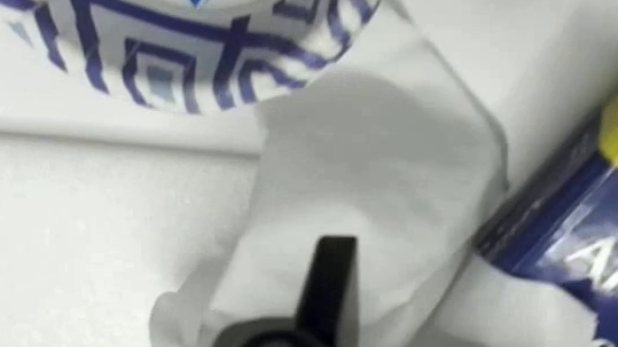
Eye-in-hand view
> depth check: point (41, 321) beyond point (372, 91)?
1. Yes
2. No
1. Yes
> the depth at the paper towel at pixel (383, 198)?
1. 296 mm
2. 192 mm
1. 296 mm
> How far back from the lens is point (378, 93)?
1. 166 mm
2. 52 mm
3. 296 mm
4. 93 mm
3. 296 mm
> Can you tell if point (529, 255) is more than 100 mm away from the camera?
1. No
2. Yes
2. Yes
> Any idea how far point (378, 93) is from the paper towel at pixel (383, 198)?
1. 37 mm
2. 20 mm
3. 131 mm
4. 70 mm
1. 37 mm
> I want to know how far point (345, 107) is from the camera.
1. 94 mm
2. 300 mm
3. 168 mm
2. 300 mm
